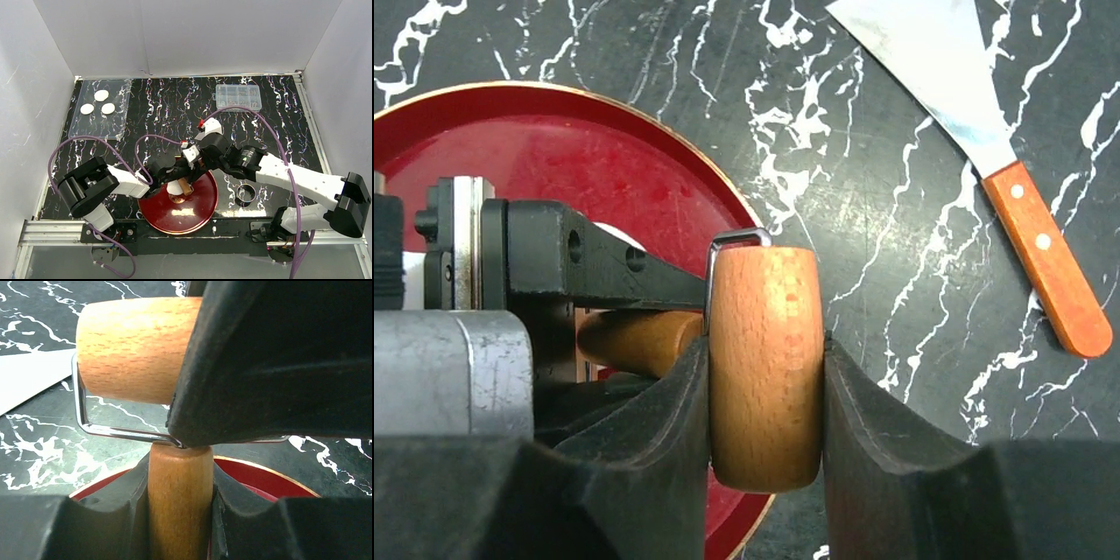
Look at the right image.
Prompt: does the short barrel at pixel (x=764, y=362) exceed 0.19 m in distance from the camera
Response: No

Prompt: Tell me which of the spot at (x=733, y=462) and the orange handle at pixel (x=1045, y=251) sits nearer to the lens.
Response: The spot at (x=733, y=462)

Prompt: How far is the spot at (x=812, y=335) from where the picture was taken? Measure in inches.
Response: 4.9 in

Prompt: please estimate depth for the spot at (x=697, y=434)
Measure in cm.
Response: 10.3 cm

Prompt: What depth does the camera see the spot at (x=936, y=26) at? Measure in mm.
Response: 274 mm

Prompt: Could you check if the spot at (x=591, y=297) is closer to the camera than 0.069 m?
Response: No

